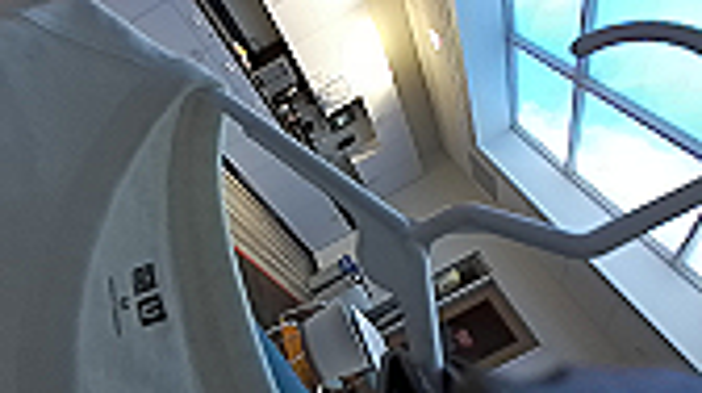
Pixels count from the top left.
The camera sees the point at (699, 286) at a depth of 340 centimetres.
